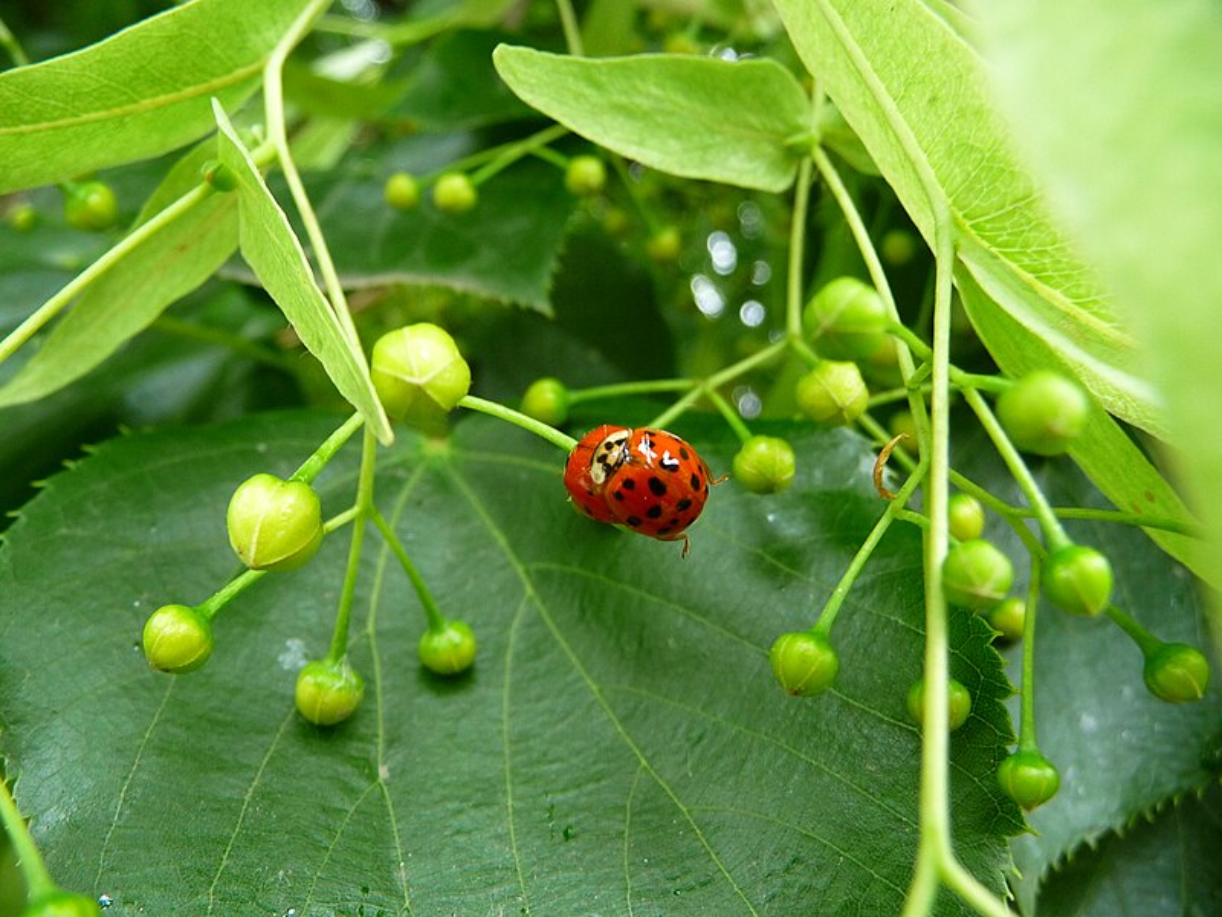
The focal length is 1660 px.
- What's the camera's distance to the green flower bud at 419,375? Roughly is fine. Reply in plain English.
- Roughly 3 inches from the viewpoint.
- Is the separation between the leaf stem at 355,546 and the camera under 6 inches?
- Yep
- Please report the distance between the lens and the spot at pixel 1010,178. Roughly is fine. Reply in plain English.
- About 3 inches from the camera.
- the depth at the spot at pixel 361,780? Roughly is fine. Reply in plain English.
- I'd say 3 inches.
- Is it the pale green leaf at 297,283 or the spot at pixel 1123,749 that's closer to the camera? Reply in plain English.
- The pale green leaf at 297,283 is closest.
